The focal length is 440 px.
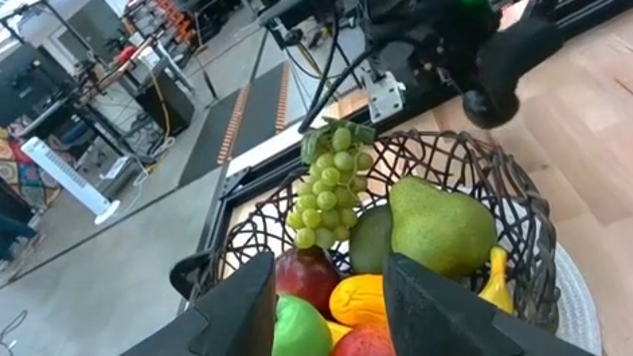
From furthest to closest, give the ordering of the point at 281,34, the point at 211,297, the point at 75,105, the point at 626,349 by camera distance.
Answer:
the point at 75,105, the point at 281,34, the point at 626,349, the point at 211,297

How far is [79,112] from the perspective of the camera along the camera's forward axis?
3.776 meters

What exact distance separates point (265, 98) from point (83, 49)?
2.115 meters

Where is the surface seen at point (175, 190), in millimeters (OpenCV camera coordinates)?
(-1109, 95, 3348)

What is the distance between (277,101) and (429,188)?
3155mm

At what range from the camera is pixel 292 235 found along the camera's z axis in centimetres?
46.6

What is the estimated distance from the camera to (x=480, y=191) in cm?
37.1

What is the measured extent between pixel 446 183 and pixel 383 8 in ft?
0.811

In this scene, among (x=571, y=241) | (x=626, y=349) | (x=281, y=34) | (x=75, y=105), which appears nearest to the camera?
(x=626, y=349)

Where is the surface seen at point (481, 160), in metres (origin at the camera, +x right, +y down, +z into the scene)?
(0.134, -0.014, 0.365)

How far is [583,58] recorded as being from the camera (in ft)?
1.707

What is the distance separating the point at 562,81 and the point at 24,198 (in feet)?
17.613

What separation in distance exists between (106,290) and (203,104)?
231.5cm

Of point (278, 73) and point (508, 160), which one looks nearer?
point (508, 160)

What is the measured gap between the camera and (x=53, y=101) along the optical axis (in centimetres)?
361.4

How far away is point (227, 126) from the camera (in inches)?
144.28

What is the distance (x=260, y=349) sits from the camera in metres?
0.081

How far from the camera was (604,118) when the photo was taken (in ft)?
1.438

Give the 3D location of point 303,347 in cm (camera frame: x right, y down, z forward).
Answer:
(-0.9, 11.1, 28.2)

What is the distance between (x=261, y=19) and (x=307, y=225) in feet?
2.442

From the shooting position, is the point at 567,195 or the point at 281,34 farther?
the point at 281,34

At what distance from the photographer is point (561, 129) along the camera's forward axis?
1.502ft

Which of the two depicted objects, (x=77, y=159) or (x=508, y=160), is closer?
(x=508, y=160)
